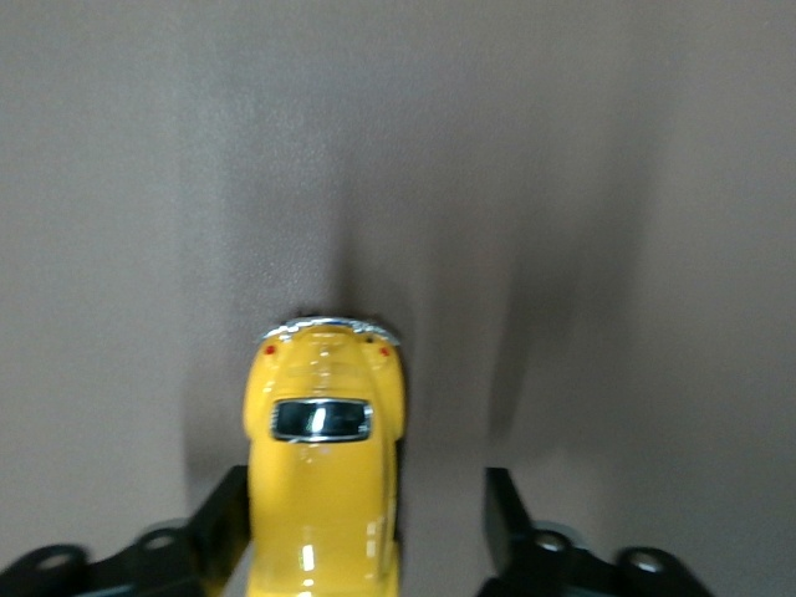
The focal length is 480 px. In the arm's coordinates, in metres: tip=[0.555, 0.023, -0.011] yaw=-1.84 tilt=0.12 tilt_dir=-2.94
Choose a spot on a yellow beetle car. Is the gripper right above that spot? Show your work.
Yellow beetle car: at (323, 479)
Going straight down, the gripper lands at: (371, 486)
Error right in the image ≈ -0.011 m
Error up in the image ≈ 0.026 m
Image right, in the arm's axes = (cos(yaw), sin(yaw)) = (cos(-1.84), sin(-1.84)) = (-0.266, -0.964)
Image up, in the arm's axes = (-sin(yaw), cos(yaw)) = (0.964, -0.266)
Move = error right × image right + error up × image up = -0.011 × (-0.266, -0.964) + 0.026 × (0.964, -0.266) = (0.028, 0.004) m
New position = tip + move = (0.555, 0.023) + (0.028, 0.004) = (0.583, 0.027) m
Distance to move = √(0.028² + 0.004²) = 0.028 m
Lined up (within 0.02 m)? 0.028 ≥ 0.02, so no
